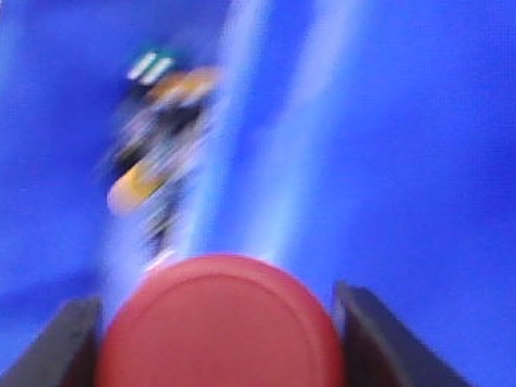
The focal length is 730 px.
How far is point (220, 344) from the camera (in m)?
0.100
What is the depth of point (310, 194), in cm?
20.3
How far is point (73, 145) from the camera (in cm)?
65.6
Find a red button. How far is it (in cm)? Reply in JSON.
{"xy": [219, 374], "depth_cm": 9.9}
